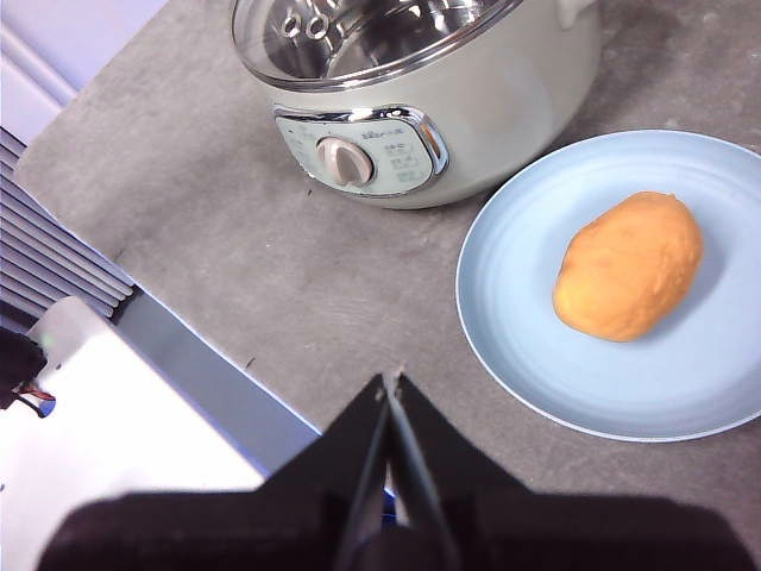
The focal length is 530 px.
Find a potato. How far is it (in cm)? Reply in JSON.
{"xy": [630, 264], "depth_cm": 27.3}
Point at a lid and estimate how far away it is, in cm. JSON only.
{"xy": [373, 52], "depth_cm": 46.0}
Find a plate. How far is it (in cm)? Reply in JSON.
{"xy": [685, 381], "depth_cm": 28.7}
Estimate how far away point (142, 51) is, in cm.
73.6
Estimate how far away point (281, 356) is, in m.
0.398
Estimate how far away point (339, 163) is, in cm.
34.5
